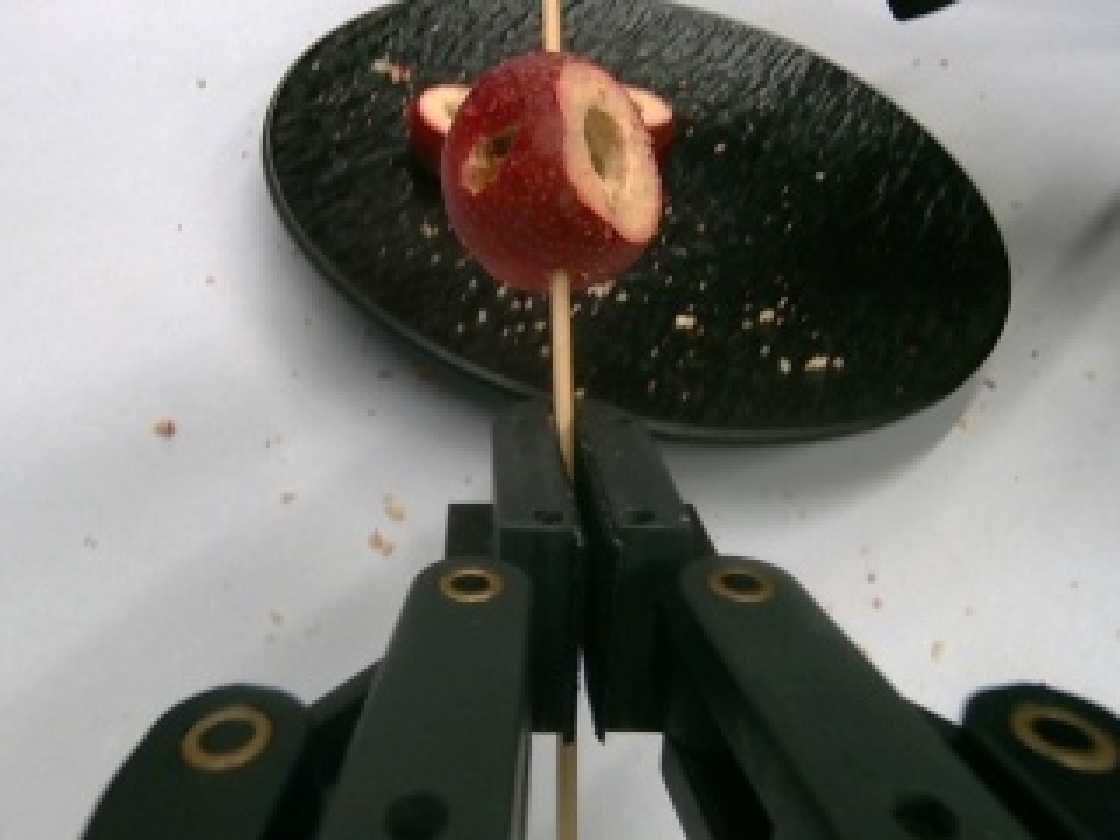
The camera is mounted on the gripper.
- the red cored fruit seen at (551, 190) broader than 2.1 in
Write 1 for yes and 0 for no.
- 0
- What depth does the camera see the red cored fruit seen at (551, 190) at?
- The camera's distance to the red cored fruit seen at (551, 190) comes out to 3.2 in.
